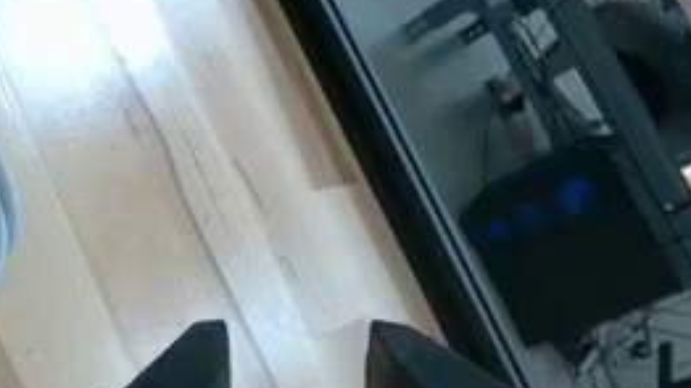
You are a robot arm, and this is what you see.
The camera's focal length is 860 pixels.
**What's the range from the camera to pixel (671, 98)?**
About 283.3 cm.

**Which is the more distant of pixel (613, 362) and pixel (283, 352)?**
Pixel (613, 362).

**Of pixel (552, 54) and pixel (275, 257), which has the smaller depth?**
Pixel (275, 257).

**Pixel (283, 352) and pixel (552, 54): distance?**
About 282.6 cm.

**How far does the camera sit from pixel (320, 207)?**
About 35.4 cm.

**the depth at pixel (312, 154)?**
About 37.1 cm.

